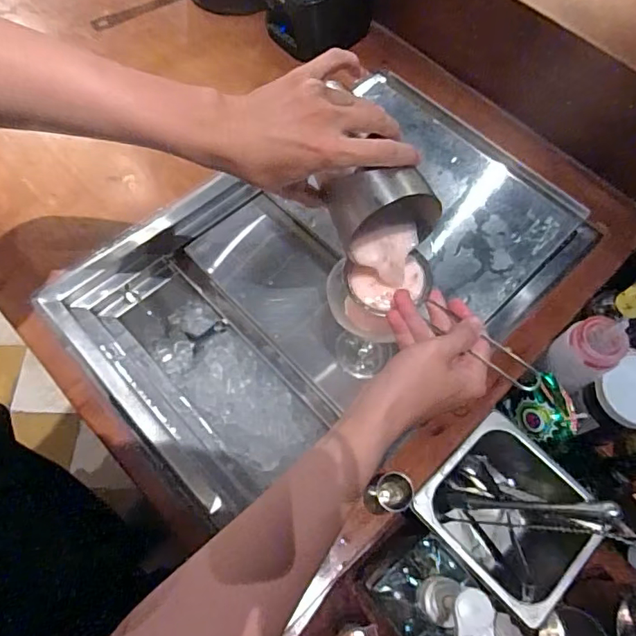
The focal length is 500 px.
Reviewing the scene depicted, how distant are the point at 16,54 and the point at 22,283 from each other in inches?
14.77

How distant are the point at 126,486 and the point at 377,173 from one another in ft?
3.811

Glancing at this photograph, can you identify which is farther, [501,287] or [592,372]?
[501,287]

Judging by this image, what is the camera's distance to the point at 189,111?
0.367m

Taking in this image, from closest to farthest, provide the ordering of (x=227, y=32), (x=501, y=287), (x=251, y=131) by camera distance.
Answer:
(x=251, y=131) → (x=501, y=287) → (x=227, y=32)

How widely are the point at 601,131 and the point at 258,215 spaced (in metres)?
0.501

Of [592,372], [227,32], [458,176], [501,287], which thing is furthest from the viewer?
[227,32]

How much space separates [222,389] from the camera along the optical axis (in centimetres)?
73.3

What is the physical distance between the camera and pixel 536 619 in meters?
0.498

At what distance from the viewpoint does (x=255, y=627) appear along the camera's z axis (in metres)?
0.300

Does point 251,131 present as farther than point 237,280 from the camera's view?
No

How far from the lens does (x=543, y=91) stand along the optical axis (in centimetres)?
73.7

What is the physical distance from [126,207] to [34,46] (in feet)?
1.224

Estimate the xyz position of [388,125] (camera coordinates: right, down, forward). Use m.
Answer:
(0.057, -0.157, 0.407)

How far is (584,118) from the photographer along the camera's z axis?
2.350 feet

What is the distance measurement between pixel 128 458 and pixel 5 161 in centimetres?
46.6

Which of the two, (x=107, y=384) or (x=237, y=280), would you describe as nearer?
(x=107, y=384)

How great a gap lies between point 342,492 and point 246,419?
0.420m

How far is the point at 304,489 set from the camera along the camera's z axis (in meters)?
0.353

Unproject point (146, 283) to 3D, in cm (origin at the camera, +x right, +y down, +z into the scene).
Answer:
(-23.1, -4.7, 67.6)

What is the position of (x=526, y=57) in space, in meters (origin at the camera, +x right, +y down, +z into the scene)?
(0.304, -0.379, 0.728)

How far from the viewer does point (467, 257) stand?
2.184 ft

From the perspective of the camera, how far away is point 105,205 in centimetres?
69.3
